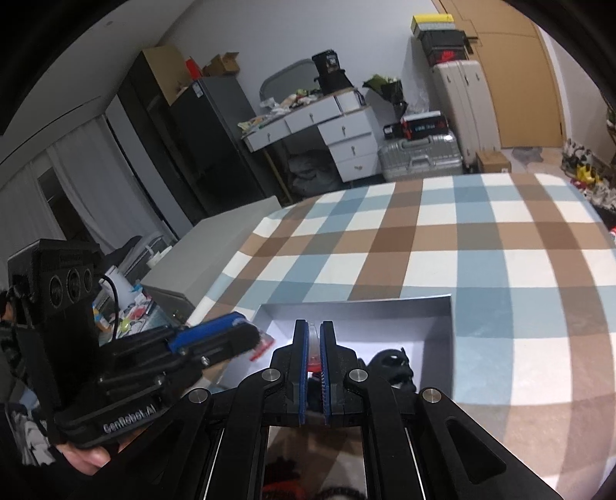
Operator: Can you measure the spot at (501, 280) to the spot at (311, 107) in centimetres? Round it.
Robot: 155
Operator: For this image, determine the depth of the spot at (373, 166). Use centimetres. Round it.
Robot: 149
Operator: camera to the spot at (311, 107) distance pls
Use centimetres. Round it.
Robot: 130
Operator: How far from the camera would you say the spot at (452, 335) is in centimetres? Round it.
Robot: 13
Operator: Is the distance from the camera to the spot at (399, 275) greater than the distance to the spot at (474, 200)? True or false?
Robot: False.
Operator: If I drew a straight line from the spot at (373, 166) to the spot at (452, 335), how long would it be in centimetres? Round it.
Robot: 157
